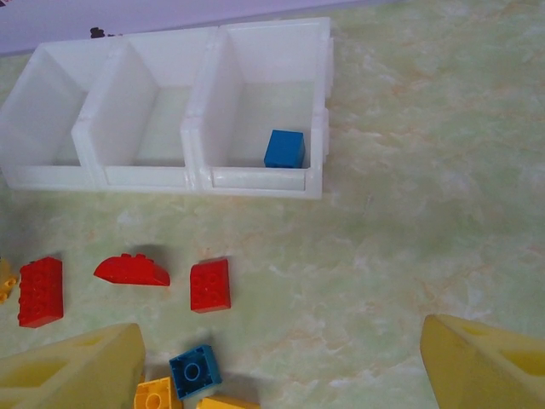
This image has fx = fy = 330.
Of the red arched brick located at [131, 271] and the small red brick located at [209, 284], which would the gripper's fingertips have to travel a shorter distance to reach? the small red brick
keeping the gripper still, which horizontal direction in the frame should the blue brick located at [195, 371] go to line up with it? right
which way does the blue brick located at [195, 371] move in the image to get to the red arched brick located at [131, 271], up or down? up
